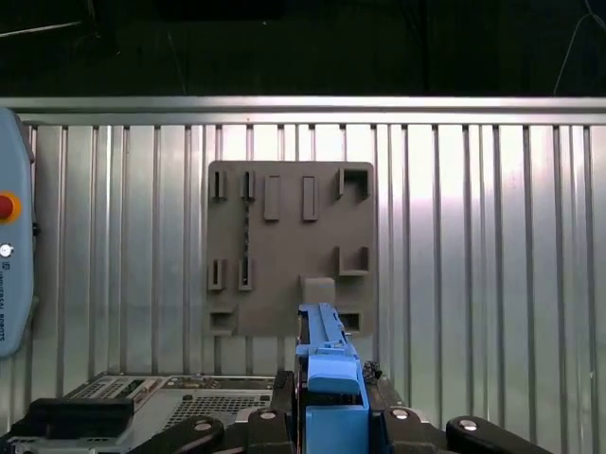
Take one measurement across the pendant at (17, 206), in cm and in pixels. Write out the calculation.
Actual size: about 27.3 cm
Edge pixels: (17, 117), (17, 350)
Size in pixels = 350 - 117 = 233 px
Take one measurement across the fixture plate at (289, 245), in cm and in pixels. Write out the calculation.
Actual size: about 21.3 cm
Edge pixels: (291, 162), (291, 334)
Size in pixels = 334 - 162 = 172 px
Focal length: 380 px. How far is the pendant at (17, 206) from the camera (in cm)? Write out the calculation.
Distance = focal length * actual size / size in pixels = 380 * 27.3 / 233 = 44.5 cm
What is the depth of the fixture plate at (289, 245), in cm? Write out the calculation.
Distance = focal length * actual size / size in pixels = 380 * 21.3 / 172 = 47.1 cm
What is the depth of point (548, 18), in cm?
134.4
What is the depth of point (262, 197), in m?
0.462
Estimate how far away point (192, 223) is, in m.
0.470
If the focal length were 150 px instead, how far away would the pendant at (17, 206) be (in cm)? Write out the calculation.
Distance = focal length * actual size / size in pixels = 150 * 27.3 / 233 = 17.6 cm
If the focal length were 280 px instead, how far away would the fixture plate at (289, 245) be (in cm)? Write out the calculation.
Distance = focal length * actual size / size in pixels = 280 * 21.3 / 172 = 34.7 cm
